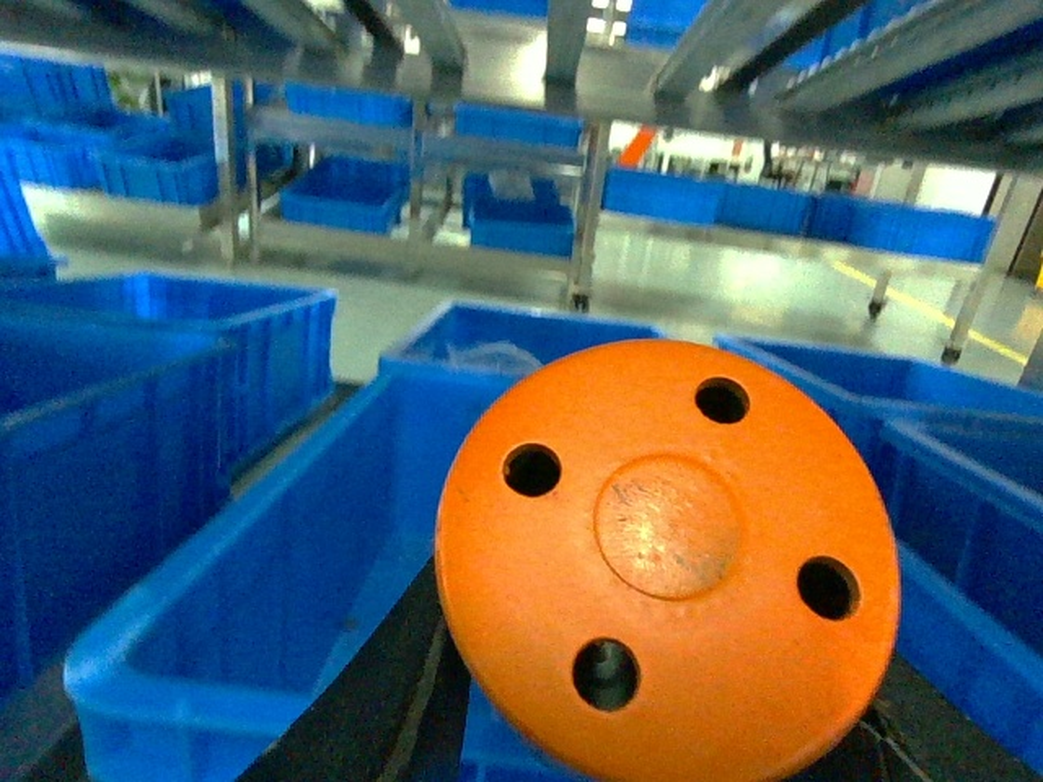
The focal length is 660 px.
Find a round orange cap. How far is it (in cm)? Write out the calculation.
Position in the image: (668, 556)
Edge pixels: (437, 561), (895, 561)
Apparent size = 895 - 437 = 458 px
Actual size ~ 4.6 cm
Depth = focal length * actual size / apparent size = 660 * 4.6 / 458 = 6.6 cm
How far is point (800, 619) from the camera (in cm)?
6.3
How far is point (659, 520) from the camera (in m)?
0.064
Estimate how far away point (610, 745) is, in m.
0.061
